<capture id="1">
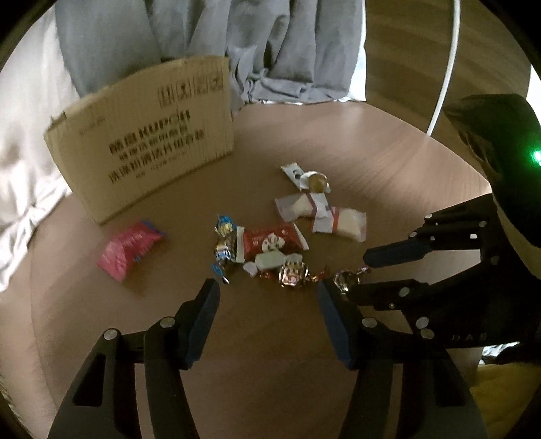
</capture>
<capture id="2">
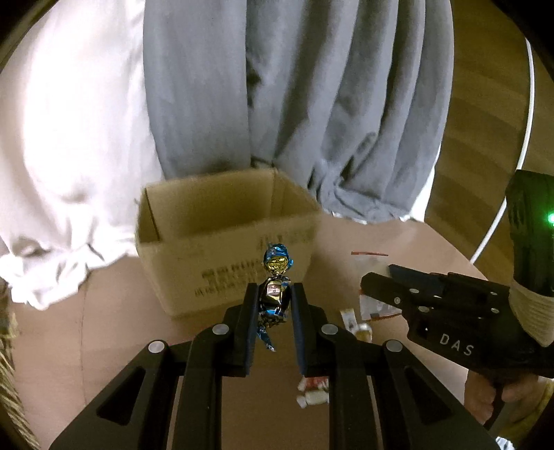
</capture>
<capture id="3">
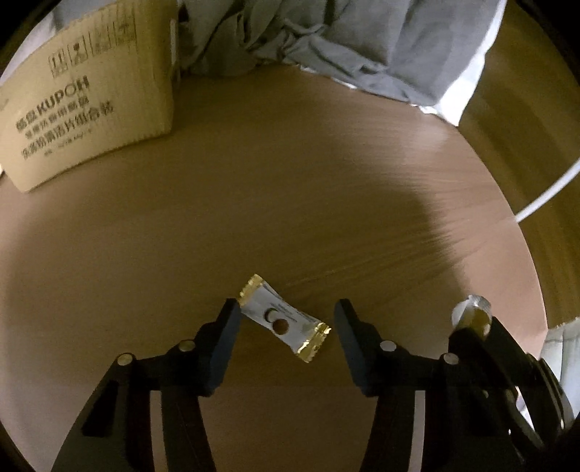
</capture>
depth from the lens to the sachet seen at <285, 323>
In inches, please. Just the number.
5.2

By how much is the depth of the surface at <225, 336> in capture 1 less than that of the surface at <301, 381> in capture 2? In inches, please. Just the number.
3.0

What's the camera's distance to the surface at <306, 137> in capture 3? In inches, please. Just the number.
8.1

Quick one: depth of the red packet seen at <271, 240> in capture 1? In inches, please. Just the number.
7.3

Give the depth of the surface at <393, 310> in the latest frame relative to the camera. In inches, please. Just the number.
5.9

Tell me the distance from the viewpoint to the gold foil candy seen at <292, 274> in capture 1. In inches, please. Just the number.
6.7

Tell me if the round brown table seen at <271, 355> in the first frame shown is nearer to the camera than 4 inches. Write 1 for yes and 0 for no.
0

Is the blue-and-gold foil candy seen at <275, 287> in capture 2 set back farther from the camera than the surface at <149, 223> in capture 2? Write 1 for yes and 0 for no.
0

